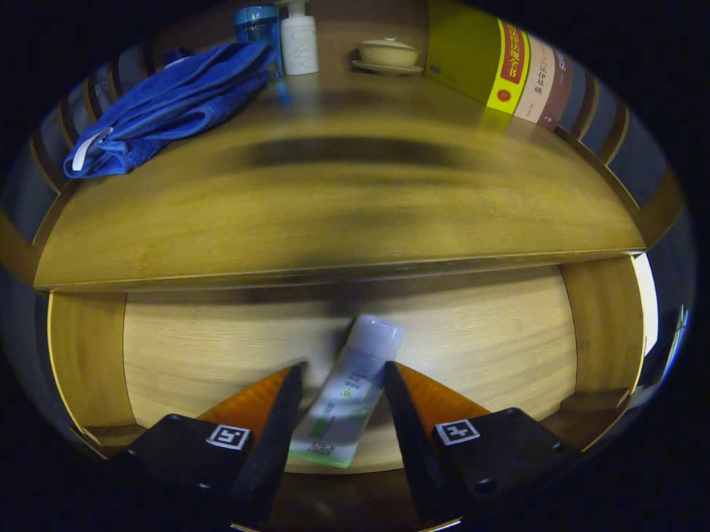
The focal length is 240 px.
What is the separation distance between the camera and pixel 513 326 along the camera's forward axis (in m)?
0.17

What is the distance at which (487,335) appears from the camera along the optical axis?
0.530 ft

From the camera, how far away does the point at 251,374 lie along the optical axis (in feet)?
0.46

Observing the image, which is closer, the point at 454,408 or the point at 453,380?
the point at 454,408

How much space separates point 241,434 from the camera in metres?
0.06

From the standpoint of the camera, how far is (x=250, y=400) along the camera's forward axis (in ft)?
0.30

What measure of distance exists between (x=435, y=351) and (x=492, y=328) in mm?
55

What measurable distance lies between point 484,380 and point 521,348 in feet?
0.16

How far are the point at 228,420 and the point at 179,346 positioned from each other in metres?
0.11

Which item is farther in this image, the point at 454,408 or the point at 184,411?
the point at 184,411

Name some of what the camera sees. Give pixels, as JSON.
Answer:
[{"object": "saucer", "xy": [388, 69]}, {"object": "wooden countertop", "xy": [335, 214]}, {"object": "blue bottle", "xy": [257, 26]}, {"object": "drawer", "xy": [83, 355]}, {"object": "crumpled blue towel", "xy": [172, 107]}, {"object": "white pump bottle", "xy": [299, 41]}]

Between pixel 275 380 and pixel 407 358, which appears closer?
pixel 275 380

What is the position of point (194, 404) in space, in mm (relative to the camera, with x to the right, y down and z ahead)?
(-121, 120, 123)

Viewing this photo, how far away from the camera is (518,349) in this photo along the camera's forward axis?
0.513 ft

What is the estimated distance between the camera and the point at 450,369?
5.91 inches

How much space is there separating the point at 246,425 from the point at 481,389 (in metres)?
0.16

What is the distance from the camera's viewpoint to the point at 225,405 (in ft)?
0.27

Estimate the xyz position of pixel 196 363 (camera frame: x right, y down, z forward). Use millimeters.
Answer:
(-118, 83, 138)
